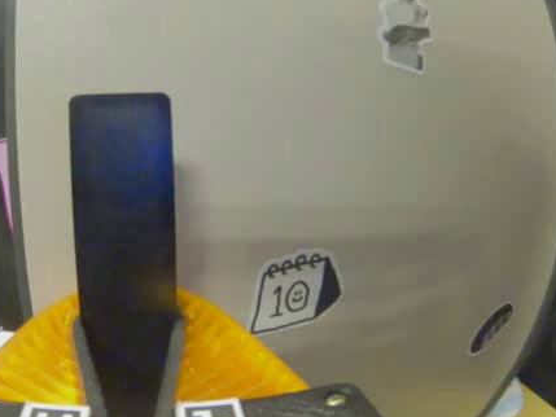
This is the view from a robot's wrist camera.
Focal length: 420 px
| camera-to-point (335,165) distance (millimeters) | 182 |
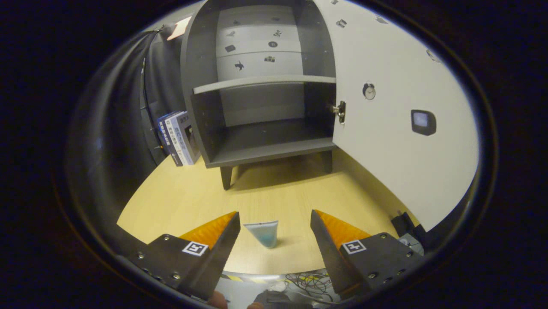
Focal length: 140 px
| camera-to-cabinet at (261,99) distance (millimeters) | 536 |
